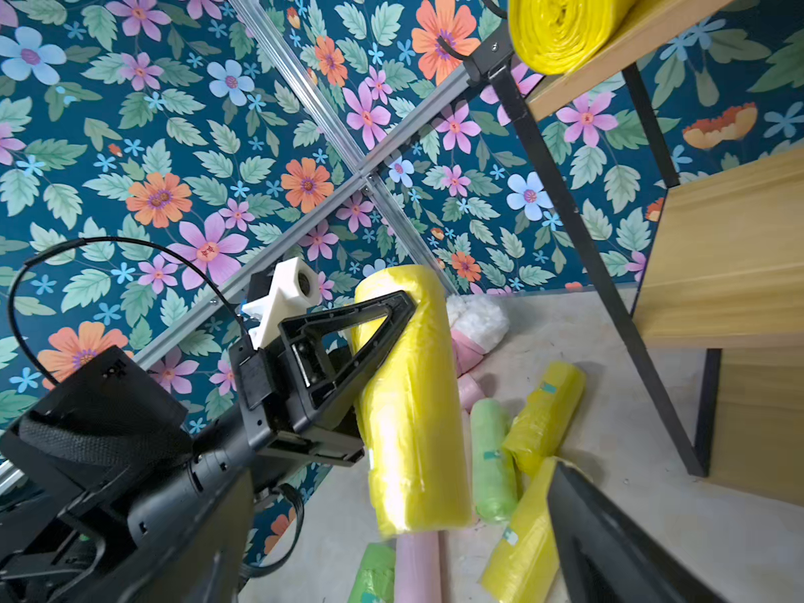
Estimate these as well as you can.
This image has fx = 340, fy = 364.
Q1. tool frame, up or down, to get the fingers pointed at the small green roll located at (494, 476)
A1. down

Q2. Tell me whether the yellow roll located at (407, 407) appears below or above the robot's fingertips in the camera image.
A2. Above

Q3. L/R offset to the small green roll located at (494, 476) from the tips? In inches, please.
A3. right by 4.5

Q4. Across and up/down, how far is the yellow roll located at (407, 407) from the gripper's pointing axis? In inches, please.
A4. right by 0.3 and down by 1.3

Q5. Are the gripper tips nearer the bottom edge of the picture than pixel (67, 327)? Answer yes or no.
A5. Yes

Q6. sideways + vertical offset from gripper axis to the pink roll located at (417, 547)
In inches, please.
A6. right by 1.1 and down by 12.6

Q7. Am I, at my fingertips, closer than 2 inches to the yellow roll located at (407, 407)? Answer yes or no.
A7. No

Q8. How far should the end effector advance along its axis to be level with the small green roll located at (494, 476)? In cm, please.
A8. 19.6

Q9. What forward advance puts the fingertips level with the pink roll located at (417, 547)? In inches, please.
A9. 6.3

